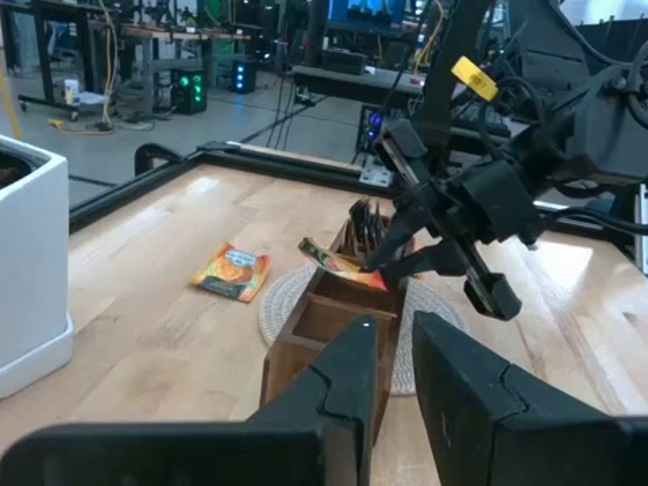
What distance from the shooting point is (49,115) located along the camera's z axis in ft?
11.564

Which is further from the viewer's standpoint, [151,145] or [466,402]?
[151,145]

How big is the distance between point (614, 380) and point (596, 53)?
0.943ft

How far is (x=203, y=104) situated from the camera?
13.439ft

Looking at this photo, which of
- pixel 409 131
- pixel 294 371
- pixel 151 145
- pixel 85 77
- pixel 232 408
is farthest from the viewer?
pixel 85 77

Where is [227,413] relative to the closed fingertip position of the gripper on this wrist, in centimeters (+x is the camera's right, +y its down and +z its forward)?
(-8.2, 9.6, 19.0)

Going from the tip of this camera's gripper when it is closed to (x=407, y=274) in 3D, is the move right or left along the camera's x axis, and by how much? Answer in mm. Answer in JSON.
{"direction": "right", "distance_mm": 51}

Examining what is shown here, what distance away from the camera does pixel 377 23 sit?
1188 mm

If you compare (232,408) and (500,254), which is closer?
(232,408)

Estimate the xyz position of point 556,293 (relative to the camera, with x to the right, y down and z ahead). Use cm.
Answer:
(27.9, 6.1, 50.4)

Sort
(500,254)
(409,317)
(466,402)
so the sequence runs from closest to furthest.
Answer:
(466,402)
(409,317)
(500,254)

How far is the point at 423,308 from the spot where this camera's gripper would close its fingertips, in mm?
342

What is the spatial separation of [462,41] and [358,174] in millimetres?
264

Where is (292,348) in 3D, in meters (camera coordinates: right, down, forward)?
(-0.019, 0.064, 0.265)

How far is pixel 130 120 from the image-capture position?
12.062ft

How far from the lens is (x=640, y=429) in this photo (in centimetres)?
3.4

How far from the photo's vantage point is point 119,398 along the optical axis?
0.299 m

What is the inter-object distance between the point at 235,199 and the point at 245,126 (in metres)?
3.472

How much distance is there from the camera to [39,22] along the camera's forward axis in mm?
3369

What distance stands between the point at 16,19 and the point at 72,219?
428.2 cm

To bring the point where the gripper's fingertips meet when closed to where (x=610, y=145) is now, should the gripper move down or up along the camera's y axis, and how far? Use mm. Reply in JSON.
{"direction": "up", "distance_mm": 85}

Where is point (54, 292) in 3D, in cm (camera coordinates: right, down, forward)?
(-17.8, 3.3, 29.8)

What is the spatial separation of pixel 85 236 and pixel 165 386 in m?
0.245

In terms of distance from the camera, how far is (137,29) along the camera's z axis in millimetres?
3262

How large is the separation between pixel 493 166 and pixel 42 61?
4.157 m

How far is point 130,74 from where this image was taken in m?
3.728

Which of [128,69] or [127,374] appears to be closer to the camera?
[127,374]
